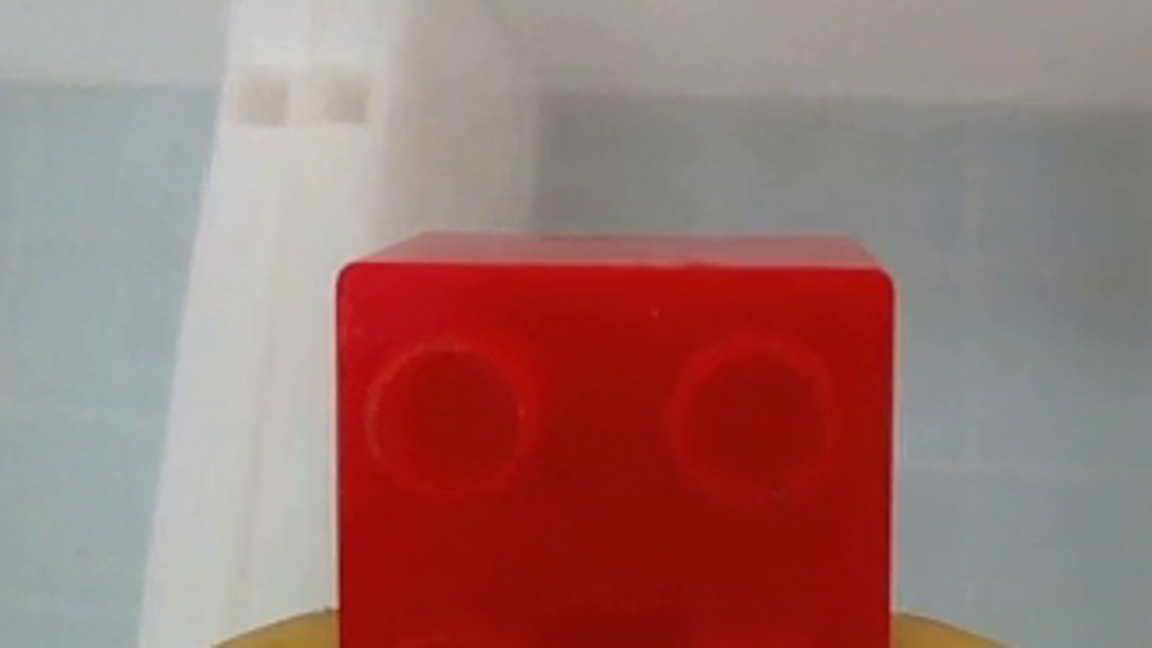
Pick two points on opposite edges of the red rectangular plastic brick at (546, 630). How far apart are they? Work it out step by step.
Physical span ≈ 2.7 cm
Edge pixels: (341, 630), (887, 630)
Apparent span = 887 - 341 = 546 px
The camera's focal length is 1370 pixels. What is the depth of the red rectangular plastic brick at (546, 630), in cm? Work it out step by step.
Depth = focal length * physical span / apparent span = 1370 * 2.7 / 546 = 6.8 cm
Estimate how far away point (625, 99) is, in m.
0.224
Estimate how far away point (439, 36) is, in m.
0.167
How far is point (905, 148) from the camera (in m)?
0.218
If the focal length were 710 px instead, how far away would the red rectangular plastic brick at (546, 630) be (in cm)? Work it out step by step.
Depth = focal length * physical span / apparent span = 710 * 2.7 / 546 = 3.5 cm
